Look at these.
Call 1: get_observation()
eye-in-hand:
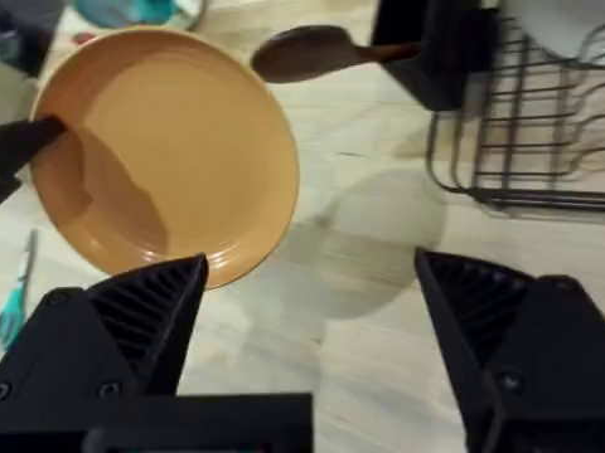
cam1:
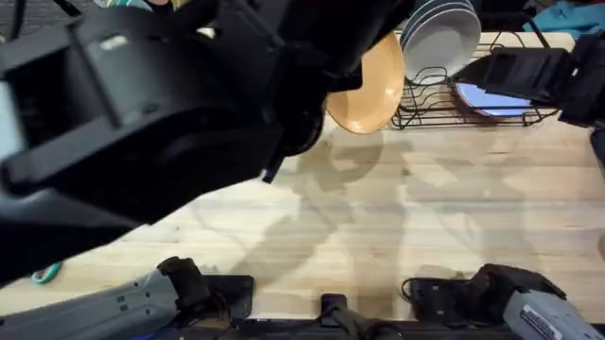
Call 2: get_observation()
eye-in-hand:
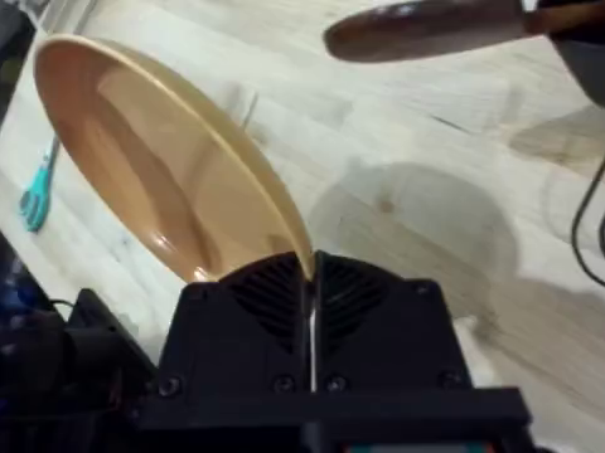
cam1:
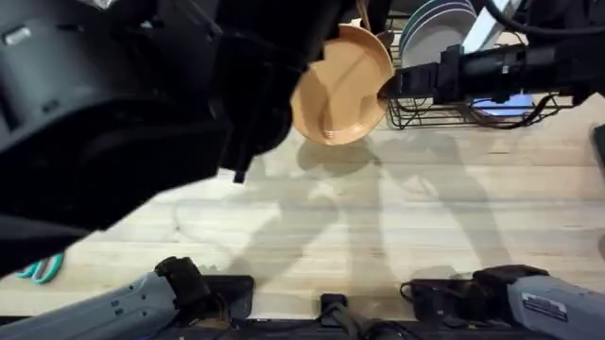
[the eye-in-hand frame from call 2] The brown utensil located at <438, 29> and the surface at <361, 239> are 268 mm apart.
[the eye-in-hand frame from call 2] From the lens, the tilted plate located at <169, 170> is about 221 mm away.
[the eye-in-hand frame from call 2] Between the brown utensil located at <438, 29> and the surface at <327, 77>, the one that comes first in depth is the brown utensil located at <438, 29>.
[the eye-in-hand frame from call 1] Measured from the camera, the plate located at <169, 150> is 319 mm away.
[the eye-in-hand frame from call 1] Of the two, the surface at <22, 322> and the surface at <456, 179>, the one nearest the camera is the surface at <456, 179>.
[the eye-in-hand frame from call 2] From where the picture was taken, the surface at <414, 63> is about 401 mm away.
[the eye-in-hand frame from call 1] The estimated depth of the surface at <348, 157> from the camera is 530 mm.
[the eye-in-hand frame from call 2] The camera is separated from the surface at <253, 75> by 513 mm.
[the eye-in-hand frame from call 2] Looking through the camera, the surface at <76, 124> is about 219 mm away.
